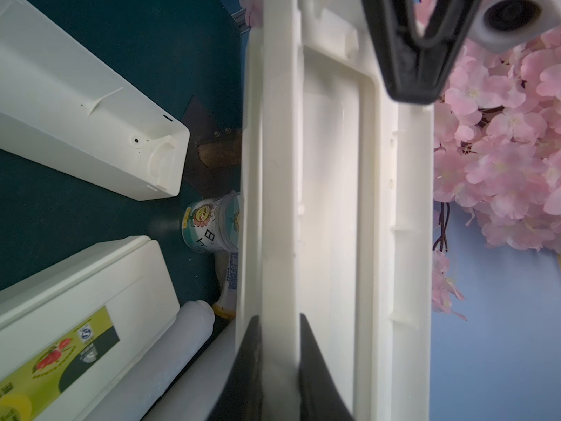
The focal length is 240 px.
The depth of the jar at (x=213, y=226) is 13.3 inches.
The spot at pixel (x=472, y=315) lies at roughly 14.8 inches from the camera.
Comparing the spot at pixel (x=28, y=304) with the spot at pixel (x=464, y=313), the object at greater depth is the spot at pixel (x=464, y=313).
The estimated depth of the spot at pixel (x=158, y=85) from the camera is 13.7 inches.
The z-distance from the camera to the spot at pixel (x=178, y=366) is 10.9 inches.
